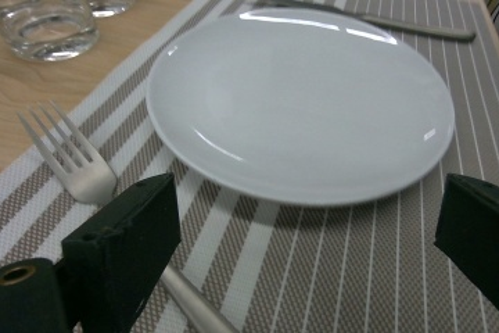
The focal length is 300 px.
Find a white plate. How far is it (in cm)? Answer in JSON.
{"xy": [301, 108], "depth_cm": 20.7}
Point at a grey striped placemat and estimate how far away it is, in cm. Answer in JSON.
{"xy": [300, 269], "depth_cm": 14.1}
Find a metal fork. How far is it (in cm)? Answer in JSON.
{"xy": [79, 167], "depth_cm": 17.3}
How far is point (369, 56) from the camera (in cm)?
24.2
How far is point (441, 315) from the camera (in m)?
0.132
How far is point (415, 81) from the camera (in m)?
0.220
